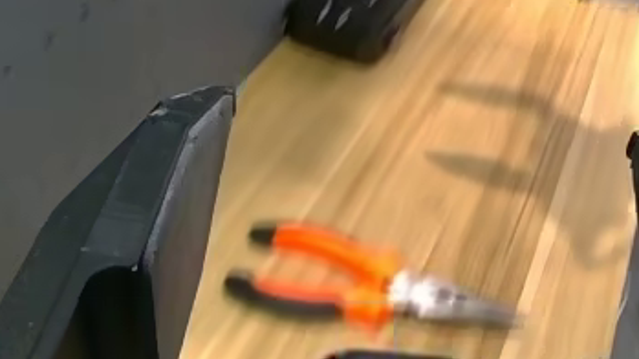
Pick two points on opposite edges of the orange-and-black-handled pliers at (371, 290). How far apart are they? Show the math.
Physical size ~ 4.5 cm
Opposite edges: (366, 325), (377, 251)
Size in the image = sqrt((377 - 366)**2 + (325 - 251)**2) = 75 px
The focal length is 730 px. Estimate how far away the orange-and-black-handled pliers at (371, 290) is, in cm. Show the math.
Depth = focal length * physical size / size in the image = 730 * 4.5 / 75 = 43.8 cm
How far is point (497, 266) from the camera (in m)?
0.426
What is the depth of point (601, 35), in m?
0.619
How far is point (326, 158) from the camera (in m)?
0.505
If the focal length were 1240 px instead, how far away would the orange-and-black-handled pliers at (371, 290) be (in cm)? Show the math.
Depth = focal length * physical size / size in the image = 1240 * 4.5 / 75 = 74.4 cm
